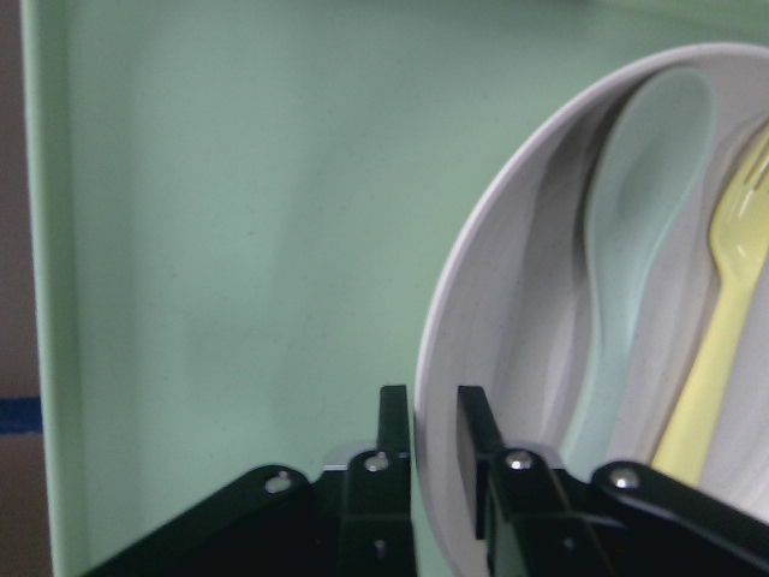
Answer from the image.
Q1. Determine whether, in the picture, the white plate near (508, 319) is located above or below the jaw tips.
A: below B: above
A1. B

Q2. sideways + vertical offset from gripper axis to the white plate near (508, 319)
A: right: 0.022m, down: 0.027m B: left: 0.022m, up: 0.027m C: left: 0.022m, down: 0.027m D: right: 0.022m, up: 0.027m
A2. D

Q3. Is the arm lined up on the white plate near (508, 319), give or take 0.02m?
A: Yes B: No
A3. B

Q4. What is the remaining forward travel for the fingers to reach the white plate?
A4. 0.013m

